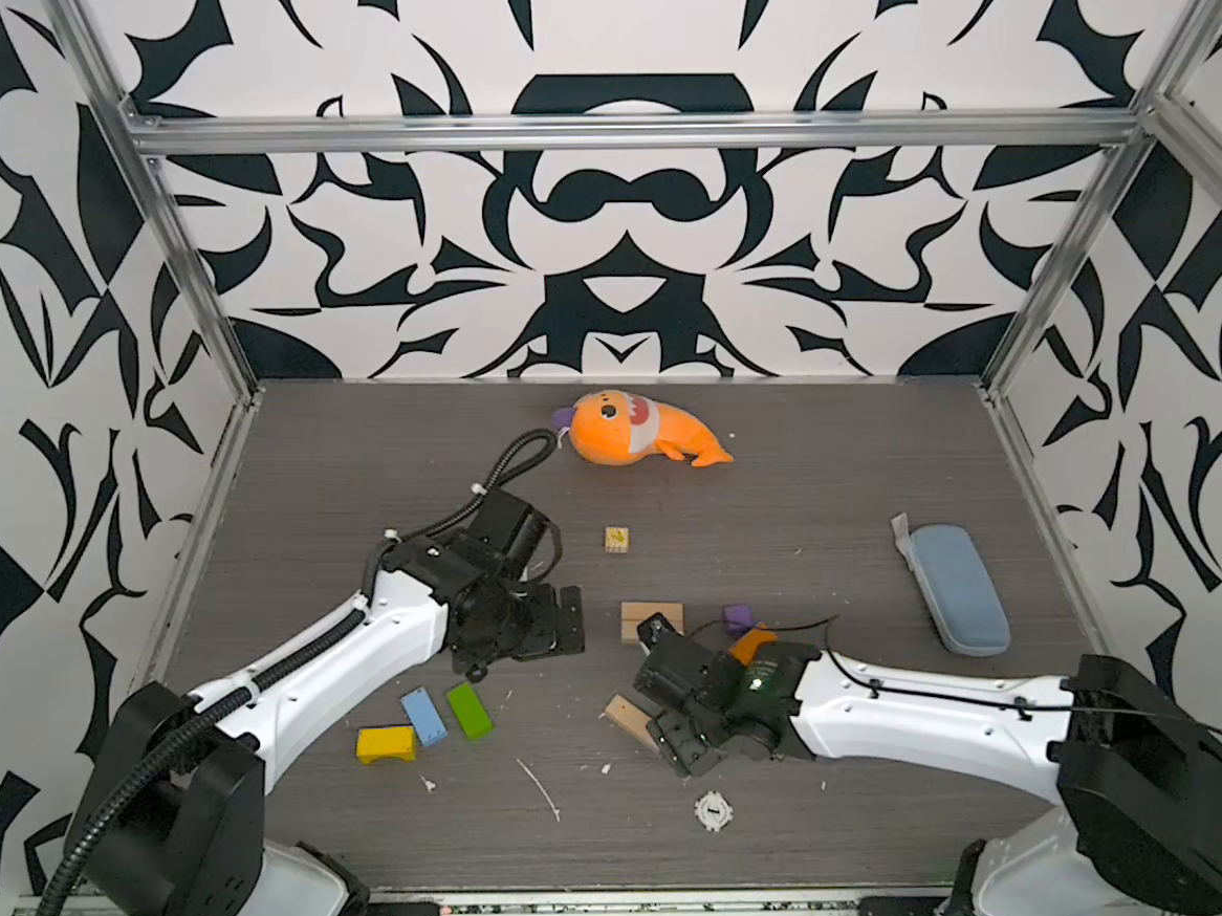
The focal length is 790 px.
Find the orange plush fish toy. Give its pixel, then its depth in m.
(603, 428), 1.073 m
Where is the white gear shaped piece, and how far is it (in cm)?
(713, 809), 83.3 cm
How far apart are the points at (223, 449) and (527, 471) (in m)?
0.676
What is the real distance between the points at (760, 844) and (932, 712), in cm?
38.0
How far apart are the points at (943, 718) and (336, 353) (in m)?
1.018
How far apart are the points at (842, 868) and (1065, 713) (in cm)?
42.7
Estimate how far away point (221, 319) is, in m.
1.171
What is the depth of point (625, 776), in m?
0.856
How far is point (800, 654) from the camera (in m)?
0.609
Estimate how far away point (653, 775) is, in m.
0.860
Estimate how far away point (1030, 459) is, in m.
1.208
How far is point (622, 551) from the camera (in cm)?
103.3
